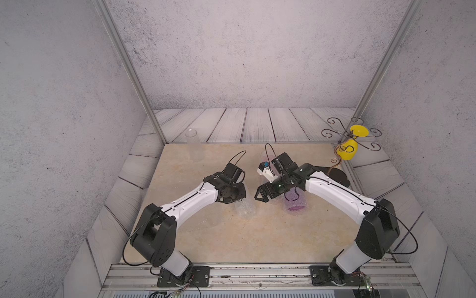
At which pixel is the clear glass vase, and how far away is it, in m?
(193, 141), 1.024 m
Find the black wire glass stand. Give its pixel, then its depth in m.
(348, 139), 0.833 m
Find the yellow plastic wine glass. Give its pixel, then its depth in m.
(346, 151), 0.747 m
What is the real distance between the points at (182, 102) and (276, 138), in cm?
62.7
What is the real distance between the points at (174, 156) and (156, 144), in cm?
14.6
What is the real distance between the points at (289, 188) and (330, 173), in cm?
45.4
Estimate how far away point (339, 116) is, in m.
1.120
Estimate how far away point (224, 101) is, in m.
1.052
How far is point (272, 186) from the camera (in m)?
0.731
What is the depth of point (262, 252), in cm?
80.7
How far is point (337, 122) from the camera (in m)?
1.165
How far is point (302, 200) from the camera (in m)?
0.854
